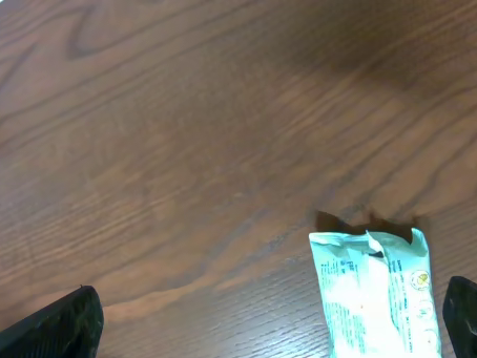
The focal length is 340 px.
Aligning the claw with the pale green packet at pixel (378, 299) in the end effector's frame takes 7 cm to the right and 8 cm down.
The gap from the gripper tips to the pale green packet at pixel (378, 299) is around 15 cm.
